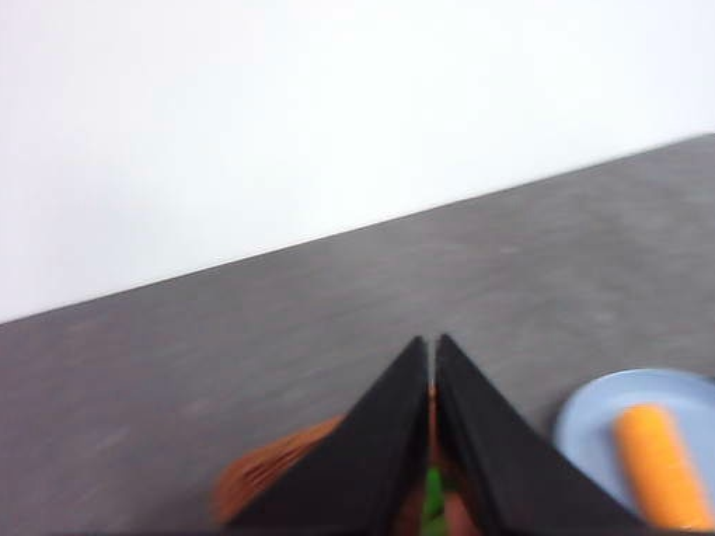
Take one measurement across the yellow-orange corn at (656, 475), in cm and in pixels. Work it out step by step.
True span ≈ 5.0 cm
Edge pixels: (630, 487), (690, 460)
Apparent span = √((690 − 630)² + (487 − 460)²) = 66 px
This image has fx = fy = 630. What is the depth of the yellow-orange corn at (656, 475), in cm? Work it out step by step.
Distance from the camera = focal length × true span / apparent span = 630 × 5.0 / 66 = 47.7 cm
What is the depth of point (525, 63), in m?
0.836
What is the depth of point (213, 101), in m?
0.647
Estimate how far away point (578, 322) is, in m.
0.685
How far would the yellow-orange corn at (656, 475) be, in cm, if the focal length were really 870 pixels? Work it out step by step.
Distance from the camera = focal length × true span / apparent span = 870 × 5.0 / 66 = 65.9 cm
